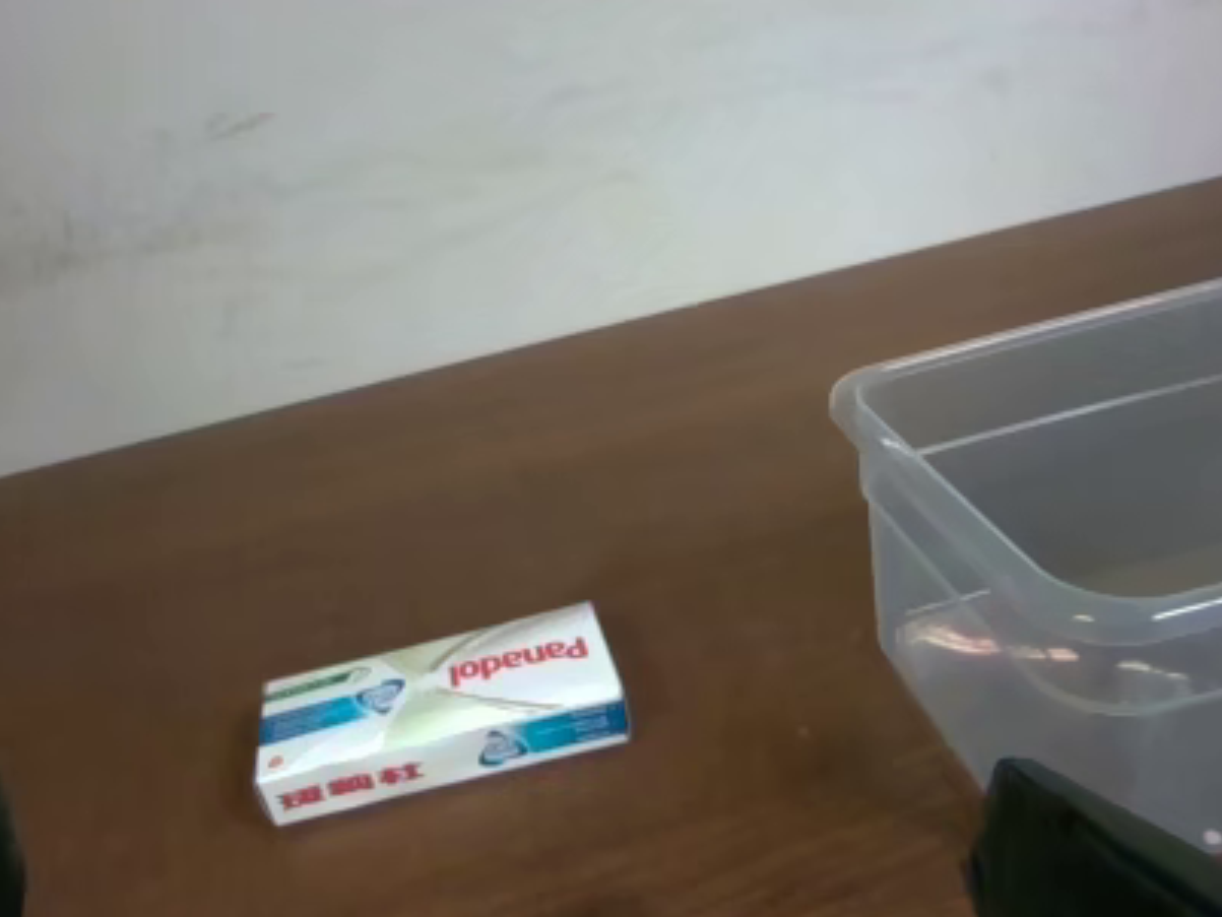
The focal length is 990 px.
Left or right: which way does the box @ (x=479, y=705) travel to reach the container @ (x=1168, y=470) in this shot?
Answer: right
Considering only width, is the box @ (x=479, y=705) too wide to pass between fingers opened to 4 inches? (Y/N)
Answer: N
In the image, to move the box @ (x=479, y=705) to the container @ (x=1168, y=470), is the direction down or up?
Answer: up
